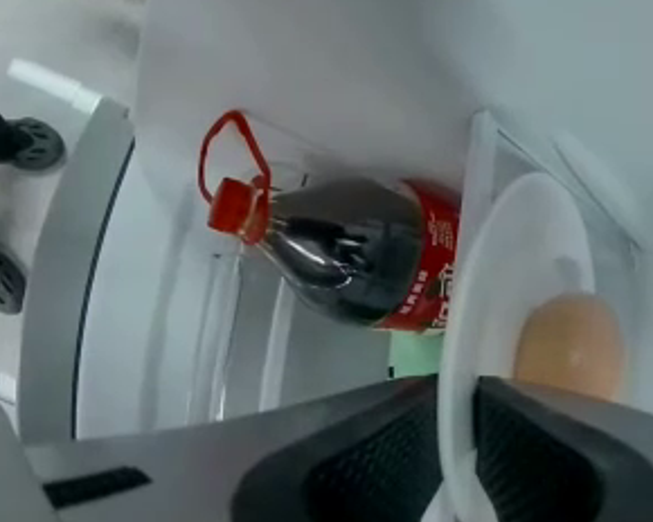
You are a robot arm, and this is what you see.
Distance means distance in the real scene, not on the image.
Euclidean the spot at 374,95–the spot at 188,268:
11.5 inches
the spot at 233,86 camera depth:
6.8 inches
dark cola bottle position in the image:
347,257
